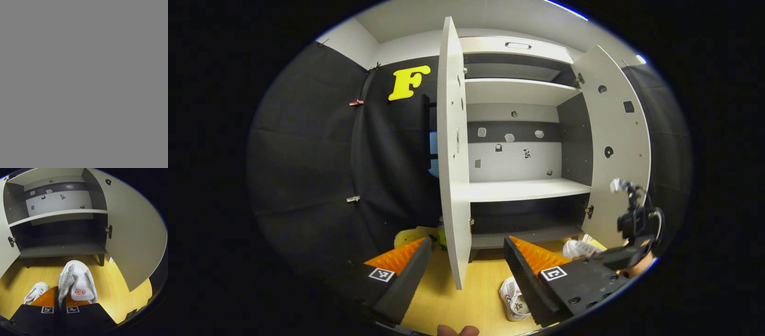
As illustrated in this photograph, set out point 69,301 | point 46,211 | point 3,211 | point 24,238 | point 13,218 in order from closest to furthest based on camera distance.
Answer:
point 69,301, point 3,211, point 13,218, point 24,238, point 46,211

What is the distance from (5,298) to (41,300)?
386mm

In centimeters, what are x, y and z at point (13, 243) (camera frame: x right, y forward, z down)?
(-33.7, 24.5, -5.1)

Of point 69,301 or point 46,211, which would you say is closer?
point 69,301

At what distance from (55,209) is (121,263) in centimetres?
54.4

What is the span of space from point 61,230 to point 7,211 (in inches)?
16.61

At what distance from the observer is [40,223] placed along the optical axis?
0.488 meters

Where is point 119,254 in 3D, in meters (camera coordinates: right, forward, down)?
(0.130, 0.253, 0.009)

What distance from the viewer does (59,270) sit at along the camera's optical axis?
38.9 cm

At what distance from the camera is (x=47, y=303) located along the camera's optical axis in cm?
6.8

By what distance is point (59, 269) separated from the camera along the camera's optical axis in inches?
15.60

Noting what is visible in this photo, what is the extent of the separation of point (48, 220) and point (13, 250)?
37.3cm

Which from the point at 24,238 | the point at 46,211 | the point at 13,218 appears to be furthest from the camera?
the point at 46,211

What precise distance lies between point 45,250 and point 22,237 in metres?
0.196

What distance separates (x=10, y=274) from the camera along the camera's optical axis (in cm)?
29.6

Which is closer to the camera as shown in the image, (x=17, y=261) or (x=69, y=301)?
(x=69, y=301)

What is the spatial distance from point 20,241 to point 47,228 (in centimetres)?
26.5

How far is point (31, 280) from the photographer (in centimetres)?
30.4

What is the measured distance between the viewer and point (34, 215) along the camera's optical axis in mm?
425

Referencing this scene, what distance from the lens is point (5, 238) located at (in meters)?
0.191

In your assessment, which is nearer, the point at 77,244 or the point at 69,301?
the point at 69,301

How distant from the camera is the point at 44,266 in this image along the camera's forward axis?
40.6 cm

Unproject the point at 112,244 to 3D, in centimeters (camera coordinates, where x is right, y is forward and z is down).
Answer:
(11.7, 29.4, -3.3)
